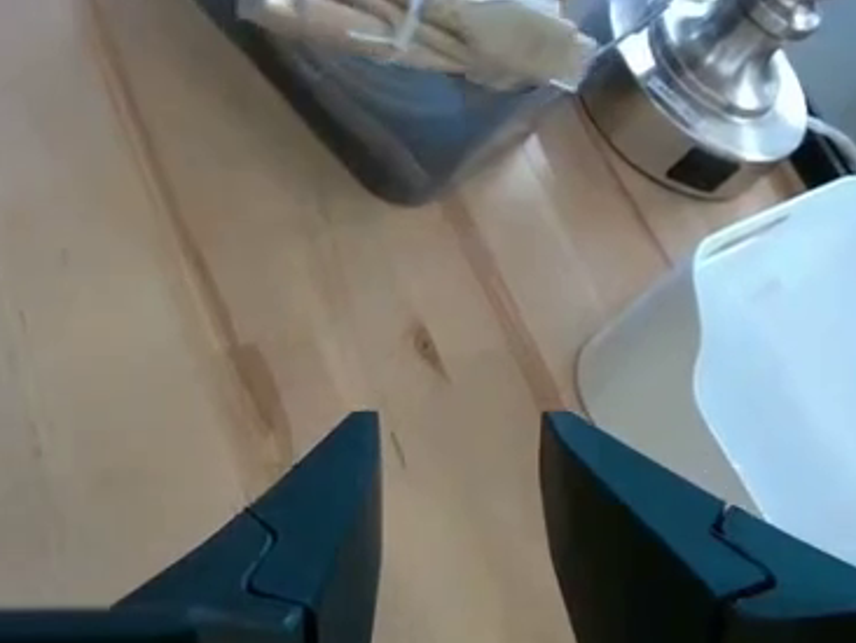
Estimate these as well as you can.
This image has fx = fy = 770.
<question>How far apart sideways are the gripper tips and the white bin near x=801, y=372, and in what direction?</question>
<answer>right: 0.17 m</answer>
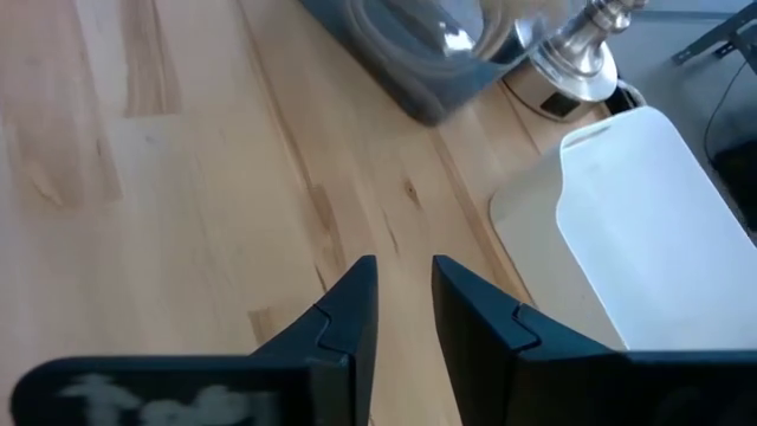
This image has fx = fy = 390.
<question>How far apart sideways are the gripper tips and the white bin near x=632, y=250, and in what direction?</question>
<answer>right: 0.21 m</answer>
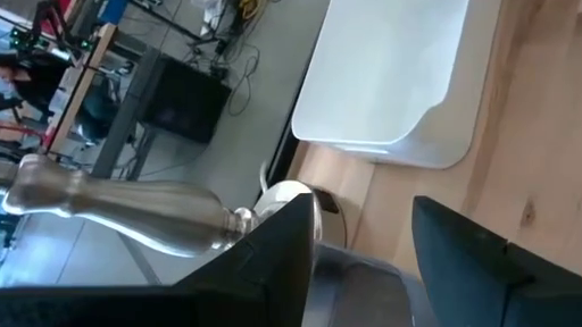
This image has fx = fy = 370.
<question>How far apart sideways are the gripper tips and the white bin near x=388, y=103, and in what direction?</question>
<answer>right: 0.05 m</answer>
